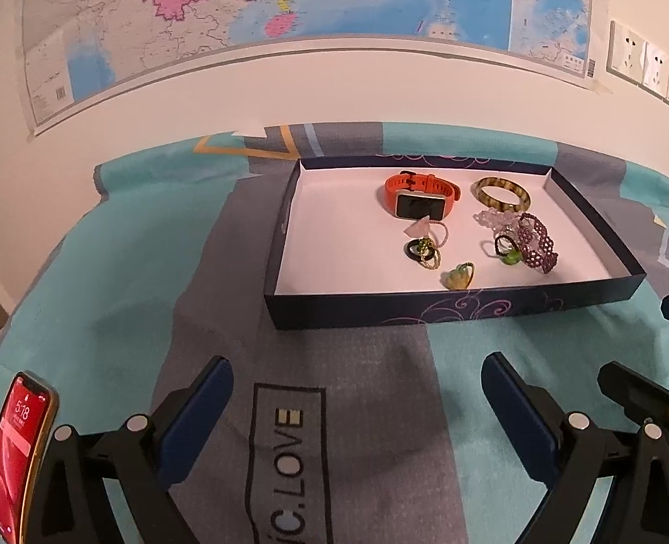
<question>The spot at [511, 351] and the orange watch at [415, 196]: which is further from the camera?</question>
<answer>the orange watch at [415, 196]</answer>
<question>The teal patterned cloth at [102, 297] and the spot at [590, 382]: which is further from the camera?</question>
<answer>the teal patterned cloth at [102, 297]</answer>
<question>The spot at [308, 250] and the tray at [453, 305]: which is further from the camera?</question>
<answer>the spot at [308, 250]</answer>
